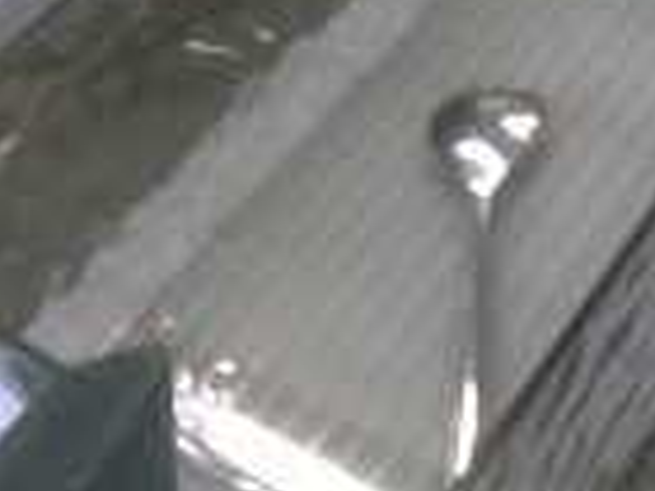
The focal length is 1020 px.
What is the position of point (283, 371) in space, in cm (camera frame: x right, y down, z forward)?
(-1.2, 3.6, 29.0)

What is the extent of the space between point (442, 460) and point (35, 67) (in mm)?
158

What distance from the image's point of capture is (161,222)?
318 mm

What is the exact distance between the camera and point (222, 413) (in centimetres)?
28.5

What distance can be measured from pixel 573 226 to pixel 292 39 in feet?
0.356

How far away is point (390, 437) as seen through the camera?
0.876 feet

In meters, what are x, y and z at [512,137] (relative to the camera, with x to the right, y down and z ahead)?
(0.059, -0.034, 0.327)

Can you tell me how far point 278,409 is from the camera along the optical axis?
282 millimetres

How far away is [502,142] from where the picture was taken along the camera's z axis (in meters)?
0.326

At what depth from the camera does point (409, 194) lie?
324 millimetres

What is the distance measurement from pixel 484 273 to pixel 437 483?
6.8cm

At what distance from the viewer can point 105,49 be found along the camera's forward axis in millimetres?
304

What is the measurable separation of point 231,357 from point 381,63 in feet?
0.424

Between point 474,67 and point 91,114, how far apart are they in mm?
139

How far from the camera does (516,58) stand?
1.157 feet

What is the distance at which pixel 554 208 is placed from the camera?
0.305 metres

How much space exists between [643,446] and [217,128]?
0.191 meters

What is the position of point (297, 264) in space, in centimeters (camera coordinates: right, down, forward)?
(-0.9, 0.6, 31.5)
